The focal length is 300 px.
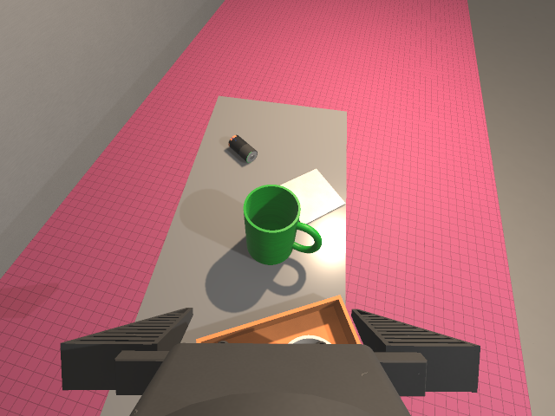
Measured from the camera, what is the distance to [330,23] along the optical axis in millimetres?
811

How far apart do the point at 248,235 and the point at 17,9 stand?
0.535 meters

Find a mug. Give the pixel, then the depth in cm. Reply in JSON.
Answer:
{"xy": [274, 216], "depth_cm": 44.8}

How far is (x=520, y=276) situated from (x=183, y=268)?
4.530ft

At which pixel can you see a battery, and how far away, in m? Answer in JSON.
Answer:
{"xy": [243, 148], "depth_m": 0.520}

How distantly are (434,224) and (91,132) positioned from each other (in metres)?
0.748

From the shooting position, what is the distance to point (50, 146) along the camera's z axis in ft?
2.012

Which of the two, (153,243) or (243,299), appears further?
(153,243)

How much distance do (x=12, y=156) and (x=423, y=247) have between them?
0.718 meters

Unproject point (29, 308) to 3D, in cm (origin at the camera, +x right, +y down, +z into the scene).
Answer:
(-31.8, 12.9, 38.8)

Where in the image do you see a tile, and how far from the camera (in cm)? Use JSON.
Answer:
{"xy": [314, 196], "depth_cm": 49.8}

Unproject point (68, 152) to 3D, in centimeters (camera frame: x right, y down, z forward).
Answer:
(-45.4, -12.2, 66.0)

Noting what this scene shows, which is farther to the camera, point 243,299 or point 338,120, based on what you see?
point 338,120

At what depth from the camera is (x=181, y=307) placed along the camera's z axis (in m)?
0.397

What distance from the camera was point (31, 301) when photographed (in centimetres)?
39.3

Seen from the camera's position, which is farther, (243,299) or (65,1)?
(65,1)

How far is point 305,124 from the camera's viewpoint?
0.595 meters

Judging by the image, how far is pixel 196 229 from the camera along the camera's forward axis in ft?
1.508

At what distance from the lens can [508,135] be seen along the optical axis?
1671 mm

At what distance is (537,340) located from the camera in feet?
3.582
